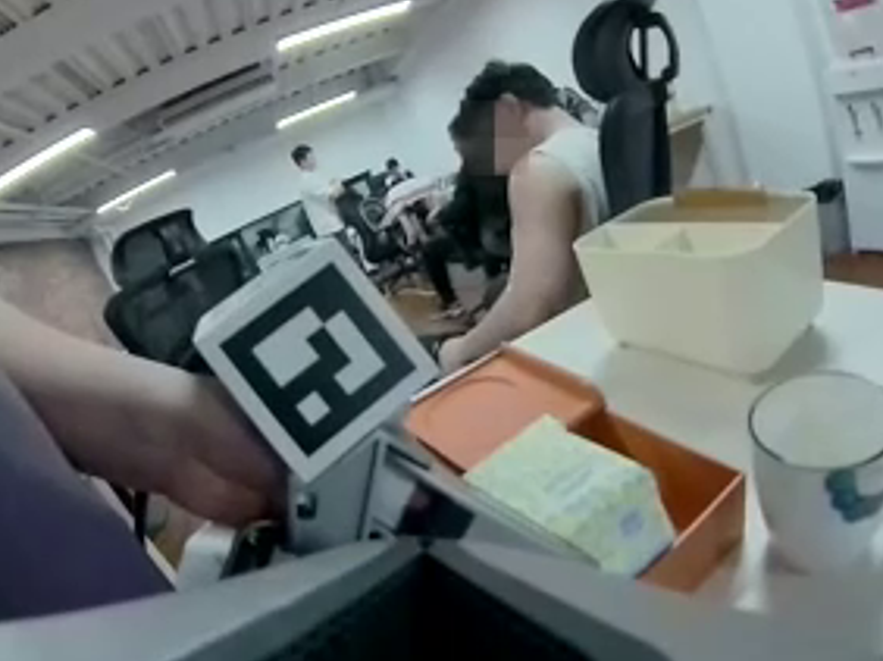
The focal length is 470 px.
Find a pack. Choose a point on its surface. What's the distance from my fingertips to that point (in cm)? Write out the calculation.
Where the fingertips would meet: pixel (413, 543), depth ≈ 10.7 cm
Pack: pixel (571, 484), depth ≈ 21.2 cm
Forward = object depth - fingertip depth = 21.2 - 10.7 = 10.5 cm
Right of the fingertips ≈ 6.8 cm
Down from the fingertips ≈ 2.4 cm
Total distance = √(forward² + right² + down²) = √(10.5² + 6.8² + 2.4²) = 12.7 cm
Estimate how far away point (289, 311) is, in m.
0.16
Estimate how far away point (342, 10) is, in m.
4.15
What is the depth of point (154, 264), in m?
1.56
